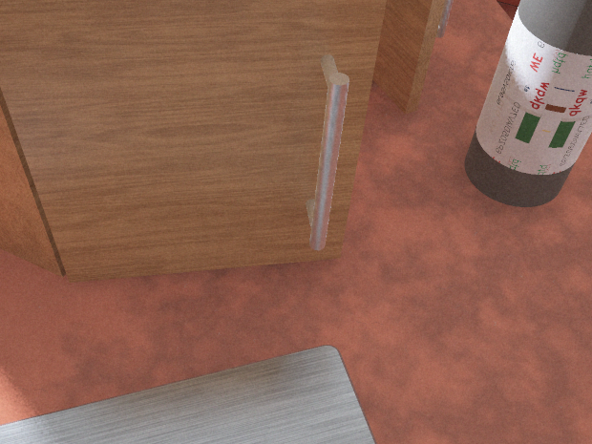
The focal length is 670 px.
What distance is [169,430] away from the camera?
42.5 centimetres

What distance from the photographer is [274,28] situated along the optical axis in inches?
14.42

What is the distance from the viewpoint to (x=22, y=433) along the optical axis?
418 mm

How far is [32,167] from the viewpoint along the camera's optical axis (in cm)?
41.3

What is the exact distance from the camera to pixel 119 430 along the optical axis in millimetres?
423

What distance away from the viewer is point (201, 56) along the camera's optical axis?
0.372 m

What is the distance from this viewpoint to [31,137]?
395 mm

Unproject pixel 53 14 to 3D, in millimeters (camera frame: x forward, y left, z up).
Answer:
(339, 122, 104)

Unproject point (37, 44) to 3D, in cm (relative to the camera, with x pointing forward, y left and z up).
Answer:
(35.0, 13.5, 9.3)

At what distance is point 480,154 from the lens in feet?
1.903

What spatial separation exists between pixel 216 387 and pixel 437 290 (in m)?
0.190

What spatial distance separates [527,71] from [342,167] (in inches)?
6.41

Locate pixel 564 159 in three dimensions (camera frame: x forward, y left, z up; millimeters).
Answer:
(550, -217, 50)

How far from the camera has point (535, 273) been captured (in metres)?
0.541
